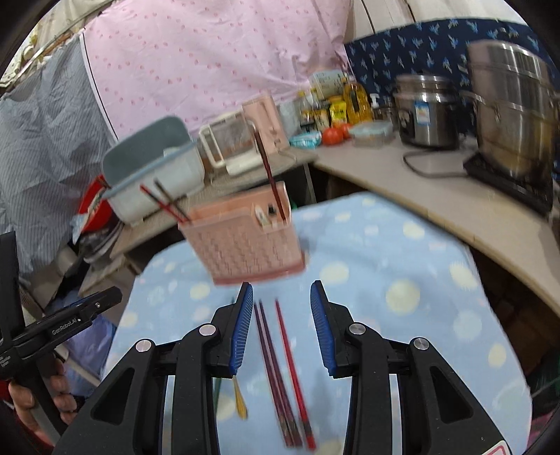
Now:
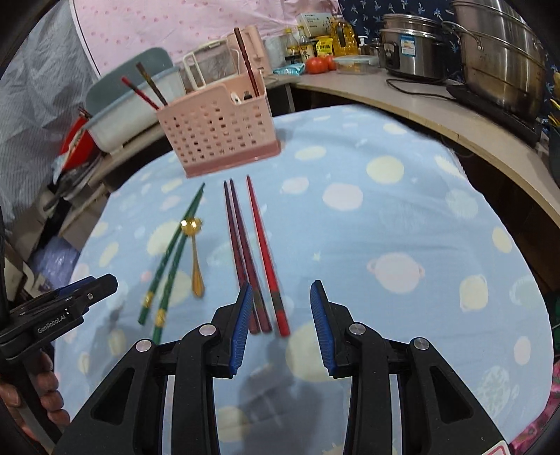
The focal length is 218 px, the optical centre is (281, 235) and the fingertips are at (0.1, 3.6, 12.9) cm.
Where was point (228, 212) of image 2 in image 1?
[261, 341]
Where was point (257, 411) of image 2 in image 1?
out of view
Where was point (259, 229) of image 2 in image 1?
[291, 364]
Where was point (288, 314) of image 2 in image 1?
[315, 437]
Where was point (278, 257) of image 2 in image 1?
[307, 390]
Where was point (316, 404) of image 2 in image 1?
out of view
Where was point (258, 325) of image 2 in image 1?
[292, 442]
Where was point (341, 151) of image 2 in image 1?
[363, 272]
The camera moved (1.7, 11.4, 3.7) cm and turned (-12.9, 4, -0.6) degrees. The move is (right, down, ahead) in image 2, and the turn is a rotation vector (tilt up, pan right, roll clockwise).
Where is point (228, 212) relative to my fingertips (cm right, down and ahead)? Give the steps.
Same point in image 1: (261, 341)
Lens distortion: too large to triangulate
Depth by eye ≈ 27.0 cm
Right of the camera = (x - centre x) * depth / focal length = (228 - 281) * 27.0 / 218 = -6.6 cm
Down from the camera = (y - centre y) * depth / focal length = (212 - 235) * 27.0 / 218 = -2.8 cm
Offset = (right, down, depth) - fingertips = (-6.6, -2.8, 27.0) - (0.1, 3.6, 12.9) = (-6.7, -6.4, 14.1) cm
Would closing now pinch that exact spot? no
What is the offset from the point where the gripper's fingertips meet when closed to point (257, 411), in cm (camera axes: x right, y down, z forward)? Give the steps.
Same point in image 1: out of view, so can't triangulate
Depth by eye ≈ 11.9 cm
Right of the camera ≈ -1.8 cm
Down from the camera ≈ 12.8 cm
Offset = (right, down, depth) - fingertips = (-1.8, 12.8, 11.9) - (0.1, 3.6, 12.9) = (-1.9, 9.2, -1.0) cm
Would closing now pinch that exact spot? no
